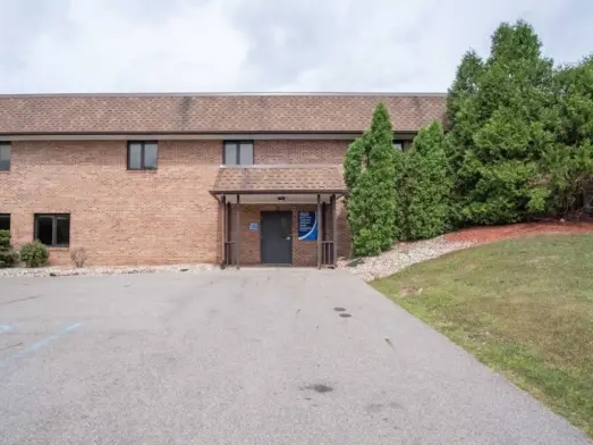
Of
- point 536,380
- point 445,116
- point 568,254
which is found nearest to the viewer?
point 536,380

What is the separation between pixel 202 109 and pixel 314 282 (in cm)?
999

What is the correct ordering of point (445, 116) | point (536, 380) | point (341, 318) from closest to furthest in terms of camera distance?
1. point (536, 380)
2. point (341, 318)
3. point (445, 116)

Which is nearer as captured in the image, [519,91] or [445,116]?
[519,91]

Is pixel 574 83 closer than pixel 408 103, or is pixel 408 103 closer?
pixel 574 83

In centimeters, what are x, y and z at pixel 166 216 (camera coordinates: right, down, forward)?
(-517, -25, 1735)

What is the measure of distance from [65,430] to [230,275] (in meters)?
10.5

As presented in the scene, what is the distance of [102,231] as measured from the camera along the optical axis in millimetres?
17214

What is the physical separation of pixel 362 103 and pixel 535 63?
6.27 m

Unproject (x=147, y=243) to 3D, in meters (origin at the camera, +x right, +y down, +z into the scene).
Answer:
(-5.86, 0.83, 17.23)

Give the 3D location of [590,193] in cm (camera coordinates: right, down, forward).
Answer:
(990, -98, 1606)

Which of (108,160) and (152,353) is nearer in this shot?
(152,353)

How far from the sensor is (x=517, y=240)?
529 inches

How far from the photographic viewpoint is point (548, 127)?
15.4 m

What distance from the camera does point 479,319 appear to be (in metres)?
7.02

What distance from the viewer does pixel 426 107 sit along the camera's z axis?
63.3 ft

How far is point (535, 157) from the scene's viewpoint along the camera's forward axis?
606 inches

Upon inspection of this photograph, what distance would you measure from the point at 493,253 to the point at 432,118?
8225 millimetres

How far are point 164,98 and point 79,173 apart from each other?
475cm

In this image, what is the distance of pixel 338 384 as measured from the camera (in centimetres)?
426

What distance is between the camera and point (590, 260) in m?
10.1

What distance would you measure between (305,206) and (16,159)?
468 inches

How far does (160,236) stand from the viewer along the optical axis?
1727 centimetres
